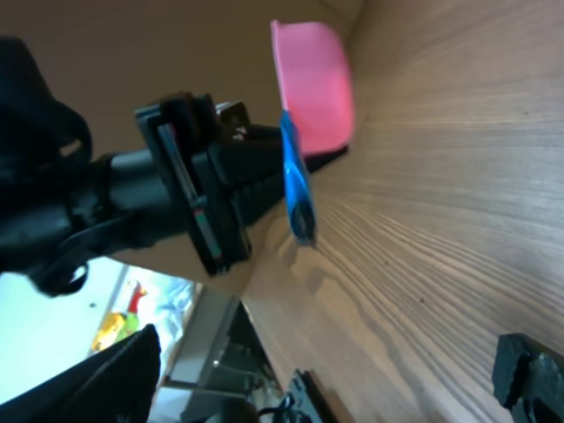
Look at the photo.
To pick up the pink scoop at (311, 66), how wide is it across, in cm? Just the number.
3.7
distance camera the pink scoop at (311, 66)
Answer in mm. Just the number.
192
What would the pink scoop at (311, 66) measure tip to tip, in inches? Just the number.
2.7
